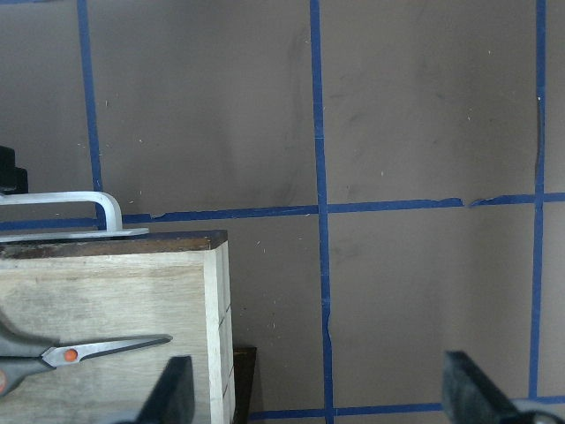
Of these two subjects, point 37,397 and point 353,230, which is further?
point 353,230

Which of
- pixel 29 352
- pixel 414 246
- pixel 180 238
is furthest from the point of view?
pixel 414 246

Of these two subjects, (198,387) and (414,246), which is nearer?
(198,387)

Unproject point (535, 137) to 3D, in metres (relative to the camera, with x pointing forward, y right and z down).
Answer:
(0.437, 0.270, -0.082)

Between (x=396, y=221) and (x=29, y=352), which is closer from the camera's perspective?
(x=29, y=352)

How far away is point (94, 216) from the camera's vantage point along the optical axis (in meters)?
0.448

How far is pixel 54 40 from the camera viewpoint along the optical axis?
42.2cm

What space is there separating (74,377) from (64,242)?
13.5 centimetres

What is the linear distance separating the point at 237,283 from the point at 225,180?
11.5 centimetres

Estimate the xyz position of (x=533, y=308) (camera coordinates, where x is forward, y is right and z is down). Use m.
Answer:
(0.463, 0.283, 0.108)

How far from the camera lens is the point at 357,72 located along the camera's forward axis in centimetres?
42.8

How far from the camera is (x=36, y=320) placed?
338mm

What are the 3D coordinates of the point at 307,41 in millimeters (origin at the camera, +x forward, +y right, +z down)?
(424, 25, -177)

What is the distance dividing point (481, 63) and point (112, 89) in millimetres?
387

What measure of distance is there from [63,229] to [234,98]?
23.6 centimetres

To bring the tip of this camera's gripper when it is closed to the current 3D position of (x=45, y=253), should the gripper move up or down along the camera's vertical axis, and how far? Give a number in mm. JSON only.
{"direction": "up", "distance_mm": 32}

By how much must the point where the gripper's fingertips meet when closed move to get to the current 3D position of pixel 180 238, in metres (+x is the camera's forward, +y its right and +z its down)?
(0.109, -0.080, -0.042)

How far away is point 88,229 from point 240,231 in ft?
0.548

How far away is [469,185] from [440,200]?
35 mm

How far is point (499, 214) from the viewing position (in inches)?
17.66

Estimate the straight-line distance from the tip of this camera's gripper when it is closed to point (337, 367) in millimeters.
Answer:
337

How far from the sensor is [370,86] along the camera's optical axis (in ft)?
1.410

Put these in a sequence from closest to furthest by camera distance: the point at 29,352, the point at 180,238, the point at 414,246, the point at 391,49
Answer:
the point at 180,238
the point at 29,352
the point at 391,49
the point at 414,246

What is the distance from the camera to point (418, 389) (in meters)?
0.475

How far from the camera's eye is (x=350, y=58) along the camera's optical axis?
0.426 metres

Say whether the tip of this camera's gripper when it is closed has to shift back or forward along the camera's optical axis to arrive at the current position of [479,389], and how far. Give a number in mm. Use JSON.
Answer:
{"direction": "back", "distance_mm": 43}

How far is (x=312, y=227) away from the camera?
1.476 ft
